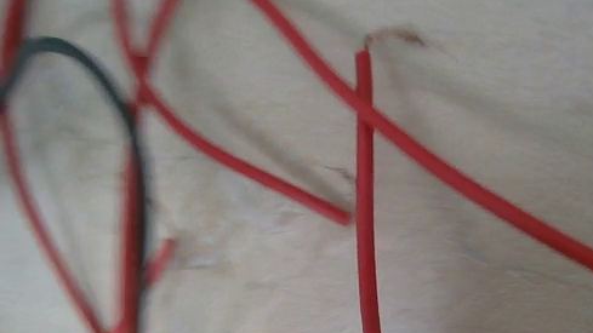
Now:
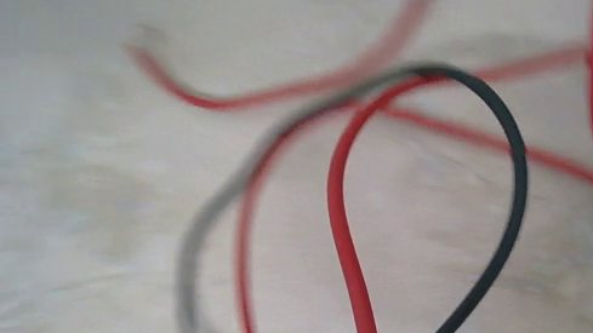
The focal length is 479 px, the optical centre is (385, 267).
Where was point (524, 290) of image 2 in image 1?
[200, 265]
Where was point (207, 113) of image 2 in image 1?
out of view
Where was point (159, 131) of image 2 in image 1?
out of view
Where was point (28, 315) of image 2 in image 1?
out of view
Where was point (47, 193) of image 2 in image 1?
out of view
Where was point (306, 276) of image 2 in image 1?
[43, 299]
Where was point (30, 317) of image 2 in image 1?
out of view
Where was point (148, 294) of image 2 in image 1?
out of view
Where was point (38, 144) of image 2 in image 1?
out of view
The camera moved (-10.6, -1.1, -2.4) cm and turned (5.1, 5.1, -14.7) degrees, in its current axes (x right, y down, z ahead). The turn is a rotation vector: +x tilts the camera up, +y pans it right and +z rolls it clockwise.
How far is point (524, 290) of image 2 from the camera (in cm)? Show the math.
In image 1: (200, 265)
Lens distortion: small
Without the rotation = (200, 265) rotated by (-5.1, -5.1, 14.7) degrees = (151, 254)
Parallax in x = 151 - 524 = -373 px
Pixels from centre = 151 - 385 = -234 px
Depth = (focal length * move right - pixels from centre * move ahead) / parallax = (479 * (-10.6) - (-234) * (-2.4)) / (-373) = (-5077.4 - 561.6) / (-373) = -5639 / (-373) = 15.1 cm
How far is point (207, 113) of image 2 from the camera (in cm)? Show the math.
In image 1: out of view, so can't triangulate
Estimated depth ≈ 19.5 cm
